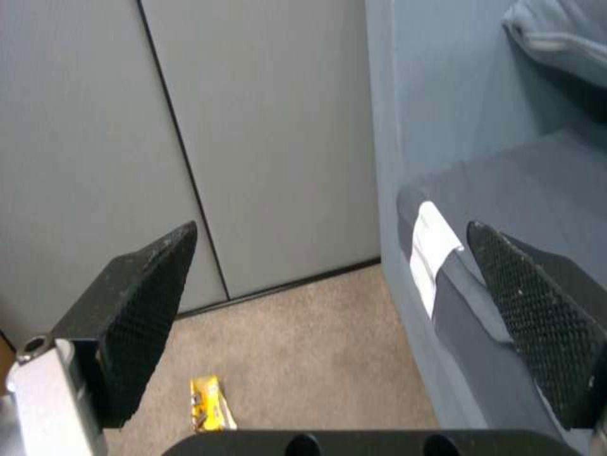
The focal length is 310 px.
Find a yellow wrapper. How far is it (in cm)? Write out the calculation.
Position in the image: (211, 411)
Endpoints: (191, 405), (226, 402)
Span in the image = sqrt((226 - 191)**2 + (405 - 402)**2) = 35 px
True span ~ 7.0 cm
Distance from the camera = focal length * true span / span in the image = 310 * 7.0 / 35 = 62.0 cm
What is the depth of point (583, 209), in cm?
35.7
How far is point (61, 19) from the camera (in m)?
0.529
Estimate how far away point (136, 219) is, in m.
0.701
